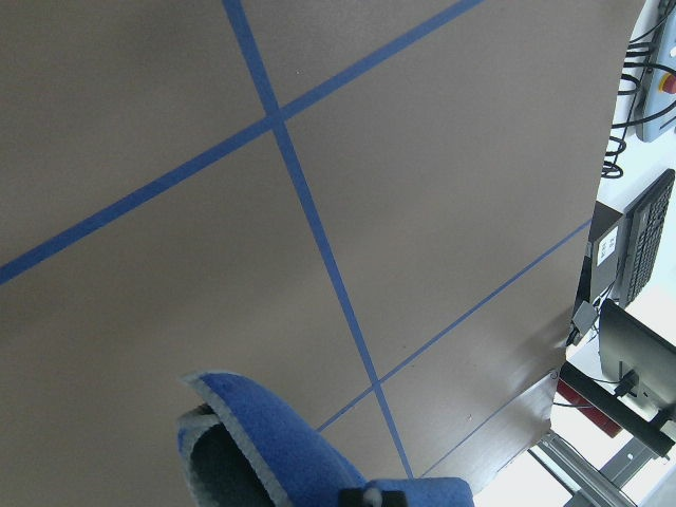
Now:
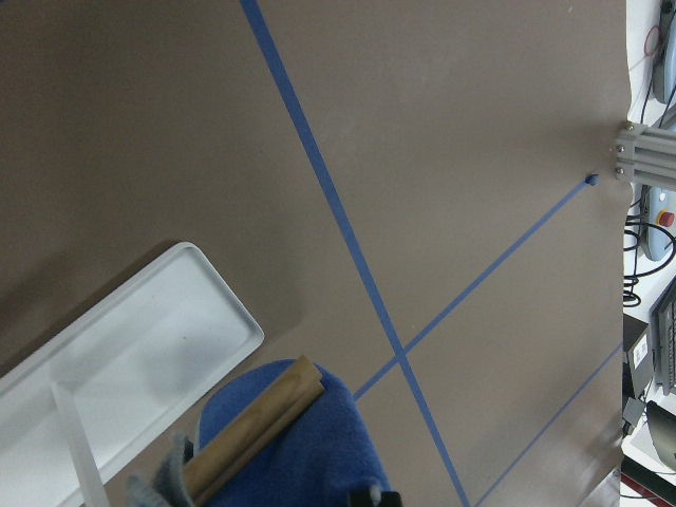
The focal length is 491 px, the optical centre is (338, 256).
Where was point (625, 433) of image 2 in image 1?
[571, 341]
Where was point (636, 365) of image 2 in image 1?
[599, 262]
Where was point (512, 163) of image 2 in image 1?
out of view
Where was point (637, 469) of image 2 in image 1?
[576, 376]
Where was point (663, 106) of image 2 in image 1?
out of view
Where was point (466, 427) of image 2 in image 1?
[374, 273]
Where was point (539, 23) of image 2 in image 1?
out of view
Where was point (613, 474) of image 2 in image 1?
[549, 377]
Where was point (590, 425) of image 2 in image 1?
[535, 315]
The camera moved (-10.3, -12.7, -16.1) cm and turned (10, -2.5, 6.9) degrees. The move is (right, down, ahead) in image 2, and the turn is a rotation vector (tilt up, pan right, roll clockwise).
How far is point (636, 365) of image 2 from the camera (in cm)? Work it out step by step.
In image 1: (599, 262)
Lens distortion: small
Without the rotation = (599, 262) rotated by (-10, 2.5, -6.9) degrees = (635, 316)
Shift in y = 316 - 365 = -49 px
Pixels from centre = 316 - 256 = 60 px
Depth = (focal length * move down - pixels from centre * move ahead) / shift = (491 * (-12.7) - 60 * (-16.1)) / (-49) = (-6235.7 - (-966)) / (-49) = -5269.7 / (-49) = 107.5 cm
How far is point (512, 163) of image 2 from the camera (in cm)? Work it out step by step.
In image 1: out of view, so can't triangulate
Depth by eye ~ 50.2 cm
